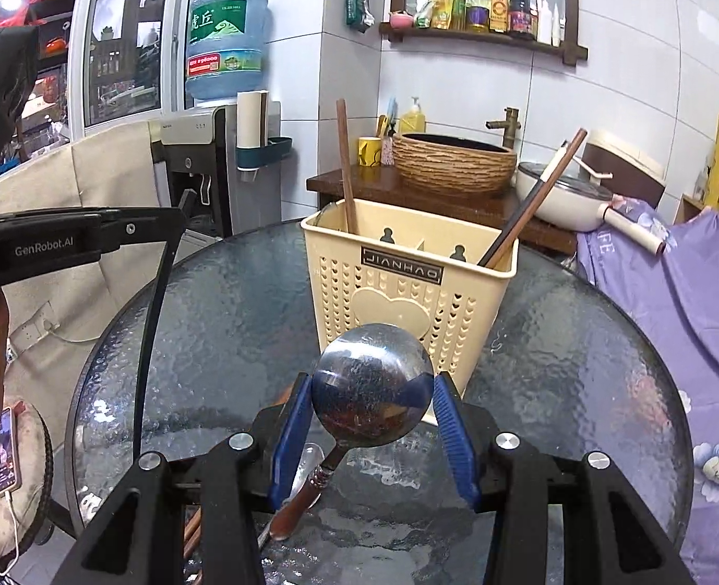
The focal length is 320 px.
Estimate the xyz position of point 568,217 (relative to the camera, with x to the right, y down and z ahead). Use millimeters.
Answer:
(507, -186, 646)

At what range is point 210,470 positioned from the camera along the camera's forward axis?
0.208ft

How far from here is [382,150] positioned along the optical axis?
1.114 m

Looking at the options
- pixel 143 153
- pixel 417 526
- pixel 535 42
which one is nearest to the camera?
pixel 417 526

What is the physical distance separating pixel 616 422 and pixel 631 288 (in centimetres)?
48.4

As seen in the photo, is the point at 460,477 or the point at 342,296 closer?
the point at 460,477

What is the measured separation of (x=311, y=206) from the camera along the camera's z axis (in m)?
1.072

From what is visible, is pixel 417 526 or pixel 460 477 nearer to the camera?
pixel 460 477

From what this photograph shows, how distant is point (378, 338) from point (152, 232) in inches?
4.81

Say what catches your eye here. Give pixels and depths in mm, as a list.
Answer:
- ladle (373,385): 117 mm

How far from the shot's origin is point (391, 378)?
0.119 m

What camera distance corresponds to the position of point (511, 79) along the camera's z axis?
870 millimetres

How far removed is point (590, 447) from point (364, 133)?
4.033 feet

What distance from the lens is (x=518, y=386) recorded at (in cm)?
29.2

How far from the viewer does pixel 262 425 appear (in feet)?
0.287

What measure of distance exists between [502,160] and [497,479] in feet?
2.861

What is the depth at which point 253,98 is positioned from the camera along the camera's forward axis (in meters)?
0.727

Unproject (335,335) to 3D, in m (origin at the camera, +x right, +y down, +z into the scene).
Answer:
(-0.019, 0.034, 0.258)
